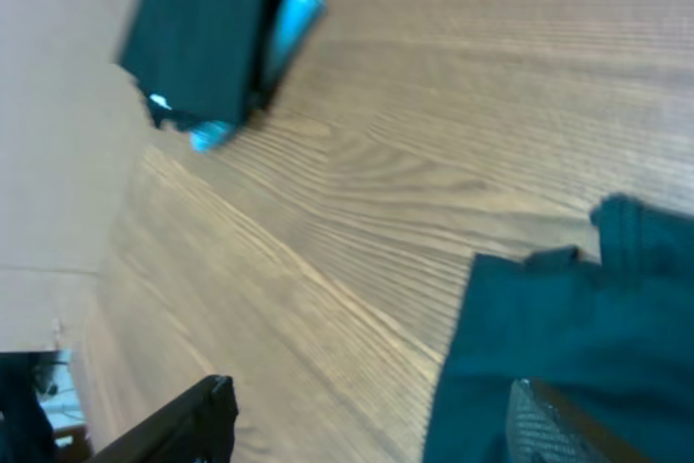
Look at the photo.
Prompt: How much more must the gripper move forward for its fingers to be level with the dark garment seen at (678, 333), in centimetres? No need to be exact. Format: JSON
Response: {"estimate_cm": 8}

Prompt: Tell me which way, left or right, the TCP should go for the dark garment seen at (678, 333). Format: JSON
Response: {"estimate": "right"}

